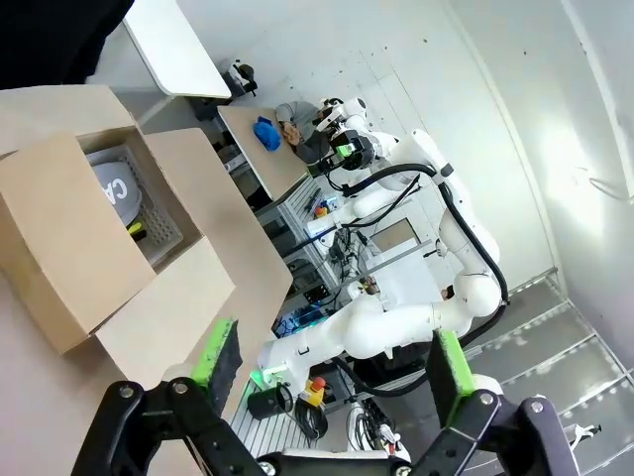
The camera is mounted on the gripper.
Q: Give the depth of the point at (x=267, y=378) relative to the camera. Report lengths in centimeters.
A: About 100.1 cm.
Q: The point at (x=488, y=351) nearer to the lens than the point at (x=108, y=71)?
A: No.
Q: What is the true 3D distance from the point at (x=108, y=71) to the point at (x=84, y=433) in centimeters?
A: About 220.1 cm.
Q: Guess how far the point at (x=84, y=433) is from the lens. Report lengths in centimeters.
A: About 36.1 cm.
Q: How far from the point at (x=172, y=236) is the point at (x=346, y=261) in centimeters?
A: About 177.1 cm.
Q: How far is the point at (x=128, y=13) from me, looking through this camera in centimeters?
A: About 95.4 cm.
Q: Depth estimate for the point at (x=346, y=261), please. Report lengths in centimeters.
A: About 237.2 cm.
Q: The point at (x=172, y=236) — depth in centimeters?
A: About 67.0 cm.
